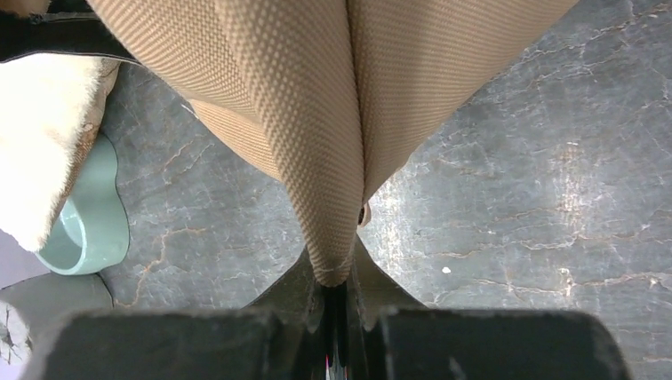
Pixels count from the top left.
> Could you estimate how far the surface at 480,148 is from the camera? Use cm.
32.4
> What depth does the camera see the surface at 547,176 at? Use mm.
307
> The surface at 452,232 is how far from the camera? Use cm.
34.8
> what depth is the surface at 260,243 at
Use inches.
17.3
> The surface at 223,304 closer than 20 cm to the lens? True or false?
false
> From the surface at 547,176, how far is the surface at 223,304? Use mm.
392
